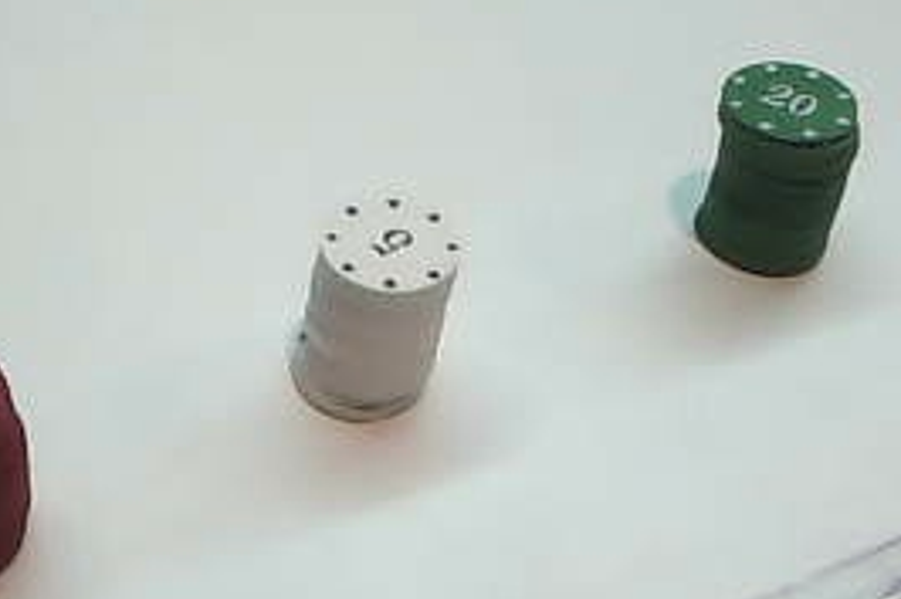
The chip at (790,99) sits forty-six centimetres from the camera.
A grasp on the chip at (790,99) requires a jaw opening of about four centimetres.
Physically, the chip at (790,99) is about six centimetres in length.
